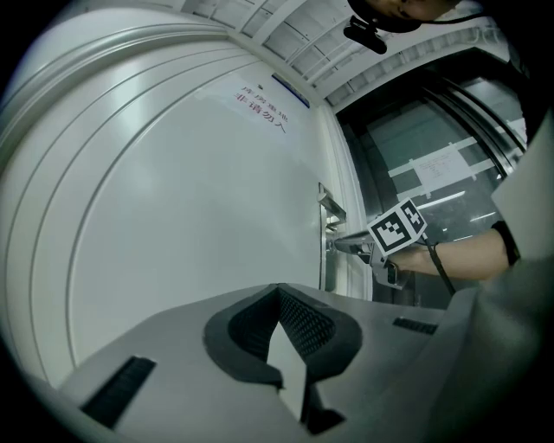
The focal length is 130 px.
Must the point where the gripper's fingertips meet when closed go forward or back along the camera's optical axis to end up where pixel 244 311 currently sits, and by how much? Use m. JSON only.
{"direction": "back", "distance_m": 0.043}

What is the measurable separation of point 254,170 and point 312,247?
21.8 centimetres

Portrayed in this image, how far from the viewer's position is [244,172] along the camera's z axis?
236 millimetres

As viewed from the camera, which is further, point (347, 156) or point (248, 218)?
point (347, 156)

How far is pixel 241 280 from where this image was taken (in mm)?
181

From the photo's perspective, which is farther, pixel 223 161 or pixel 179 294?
pixel 223 161

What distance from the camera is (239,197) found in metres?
0.217

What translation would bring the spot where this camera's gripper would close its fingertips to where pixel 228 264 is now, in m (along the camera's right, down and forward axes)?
(-0.078, 0.011, 0.068)

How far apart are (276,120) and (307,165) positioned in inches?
7.10

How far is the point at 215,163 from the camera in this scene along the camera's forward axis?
0.203 m

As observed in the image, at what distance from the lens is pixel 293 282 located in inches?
9.46

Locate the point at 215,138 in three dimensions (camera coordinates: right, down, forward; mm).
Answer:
(-118, -158, 214)

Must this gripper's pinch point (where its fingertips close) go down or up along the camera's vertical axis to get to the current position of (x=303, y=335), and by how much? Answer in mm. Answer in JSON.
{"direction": "down", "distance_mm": 25}

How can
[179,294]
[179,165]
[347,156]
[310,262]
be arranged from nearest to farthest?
[179,294] < [179,165] < [310,262] < [347,156]

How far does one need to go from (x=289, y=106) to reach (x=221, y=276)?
0.665 m

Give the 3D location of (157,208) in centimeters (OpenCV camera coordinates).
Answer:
(-15.6, -1.5, 13.4)

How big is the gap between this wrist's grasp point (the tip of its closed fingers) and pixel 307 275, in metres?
0.184

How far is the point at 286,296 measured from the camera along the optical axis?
3.52 inches

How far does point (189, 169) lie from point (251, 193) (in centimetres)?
11.3

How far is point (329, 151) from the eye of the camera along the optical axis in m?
0.550

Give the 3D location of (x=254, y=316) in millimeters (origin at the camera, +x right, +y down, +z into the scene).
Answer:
(-15, 64, 74)

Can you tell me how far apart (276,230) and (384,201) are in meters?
0.774

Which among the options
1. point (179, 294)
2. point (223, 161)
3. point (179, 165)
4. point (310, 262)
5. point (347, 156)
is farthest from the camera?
point (347, 156)

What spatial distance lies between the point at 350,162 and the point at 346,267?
552mm

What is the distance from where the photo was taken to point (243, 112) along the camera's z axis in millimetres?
277

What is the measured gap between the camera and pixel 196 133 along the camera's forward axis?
0.623 feet

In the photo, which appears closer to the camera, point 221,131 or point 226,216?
point 226,216
